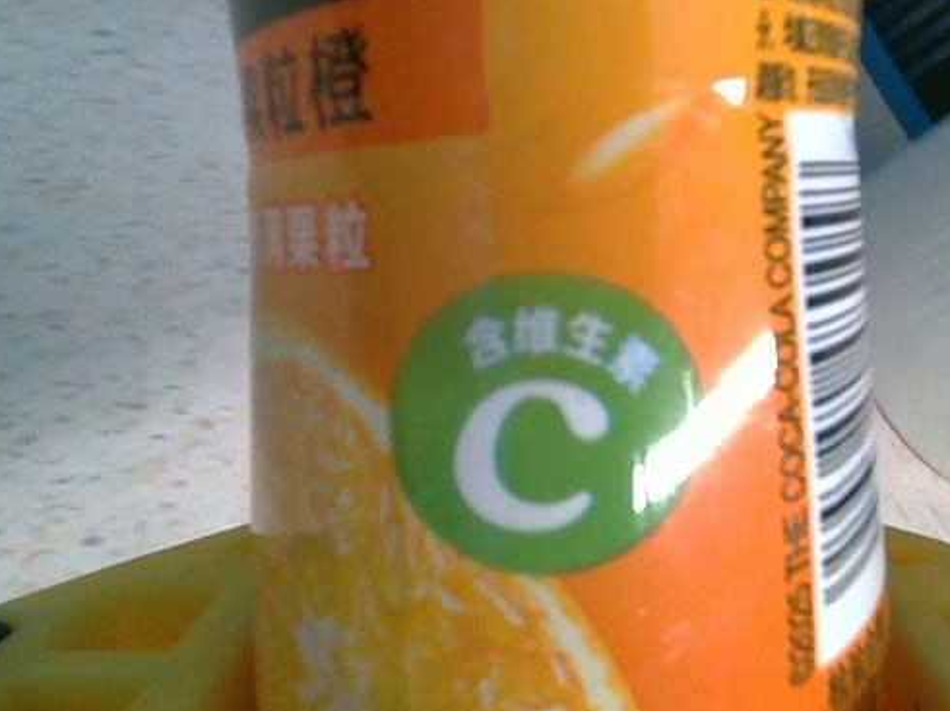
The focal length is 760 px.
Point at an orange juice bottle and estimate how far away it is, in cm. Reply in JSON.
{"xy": [563, 487], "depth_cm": 5.1}
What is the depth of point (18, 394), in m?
0.221
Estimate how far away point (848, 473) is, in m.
0.060
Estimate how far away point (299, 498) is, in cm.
5.8
